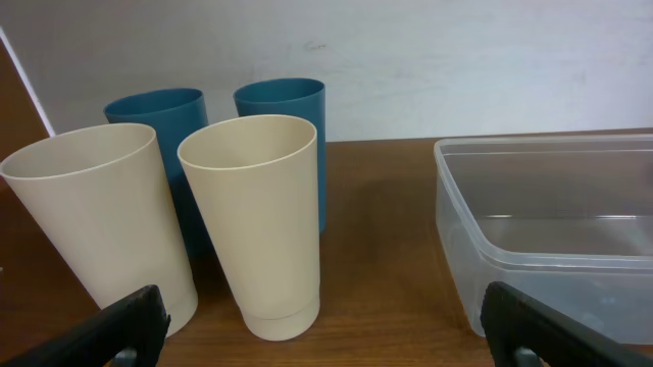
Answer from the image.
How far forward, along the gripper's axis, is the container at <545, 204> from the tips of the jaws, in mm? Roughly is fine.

about 259 millimeters

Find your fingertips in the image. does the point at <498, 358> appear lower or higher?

lower

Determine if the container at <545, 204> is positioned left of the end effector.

no

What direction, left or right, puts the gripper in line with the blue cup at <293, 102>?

left

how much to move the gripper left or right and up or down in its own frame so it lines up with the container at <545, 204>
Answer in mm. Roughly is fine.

right: 251 millimeters and down: 115 millimeters

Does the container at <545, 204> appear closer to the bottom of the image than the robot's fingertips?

no

